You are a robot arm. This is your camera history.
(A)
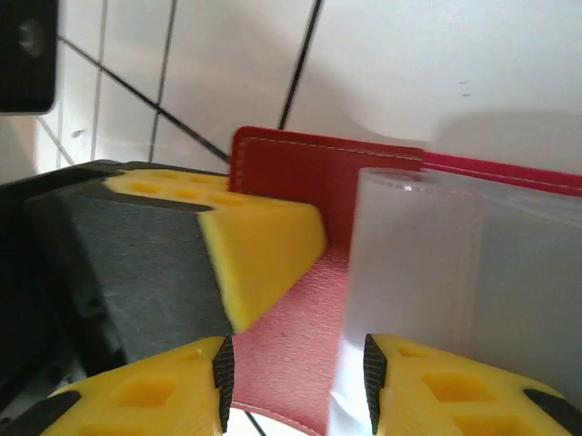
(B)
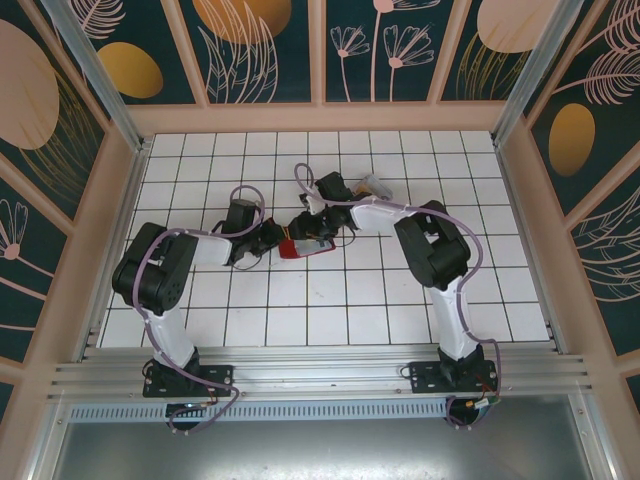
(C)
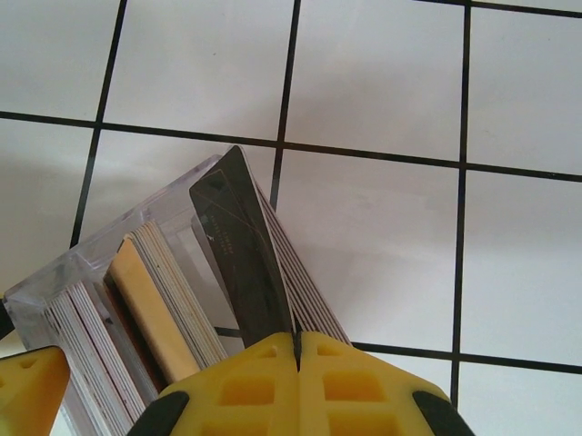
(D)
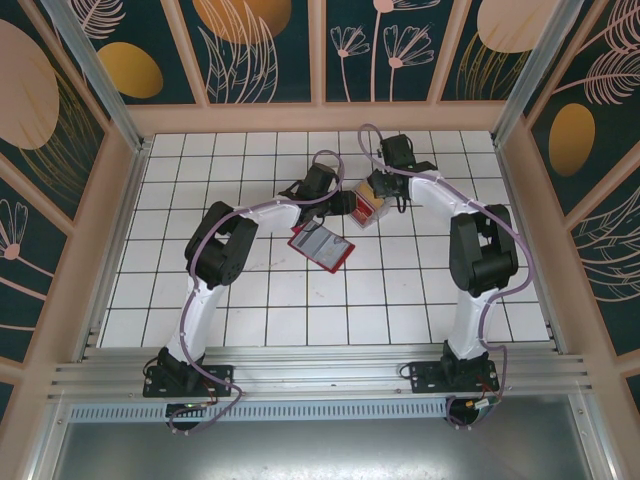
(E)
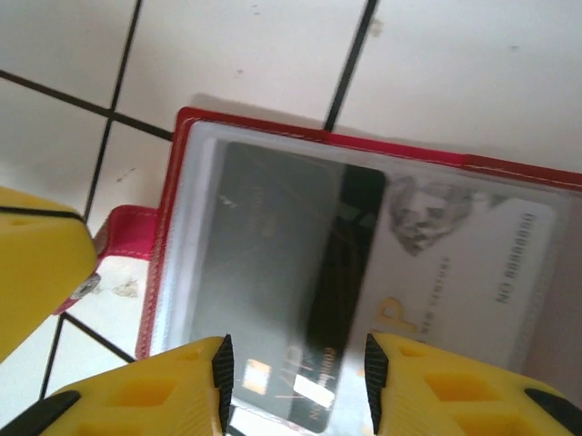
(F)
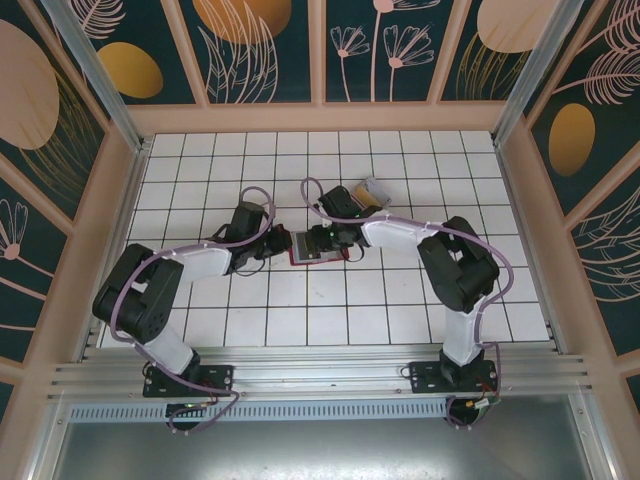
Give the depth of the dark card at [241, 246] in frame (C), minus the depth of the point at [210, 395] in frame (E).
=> 3.3 centimetres
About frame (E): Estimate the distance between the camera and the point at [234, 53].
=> 13.5 centimetres
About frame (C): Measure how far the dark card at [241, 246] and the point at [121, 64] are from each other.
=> 15.3 centimetres
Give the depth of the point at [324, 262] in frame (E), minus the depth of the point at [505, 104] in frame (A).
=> 3.5 centimetres
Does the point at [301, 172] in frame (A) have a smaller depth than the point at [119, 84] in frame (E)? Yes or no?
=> Yes
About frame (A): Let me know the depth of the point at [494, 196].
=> 8.4 centimetres
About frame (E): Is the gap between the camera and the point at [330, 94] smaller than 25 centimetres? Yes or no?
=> Yes
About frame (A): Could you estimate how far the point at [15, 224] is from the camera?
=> 8.8 centimetres
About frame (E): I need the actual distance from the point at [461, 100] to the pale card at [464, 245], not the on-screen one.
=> 4.3 centimetres
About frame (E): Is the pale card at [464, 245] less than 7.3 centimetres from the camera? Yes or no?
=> No
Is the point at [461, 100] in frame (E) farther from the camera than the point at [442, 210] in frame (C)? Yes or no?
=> No
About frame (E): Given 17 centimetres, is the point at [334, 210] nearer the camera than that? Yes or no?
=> Yes
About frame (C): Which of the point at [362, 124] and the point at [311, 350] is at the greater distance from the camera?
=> The point at [362, 124]
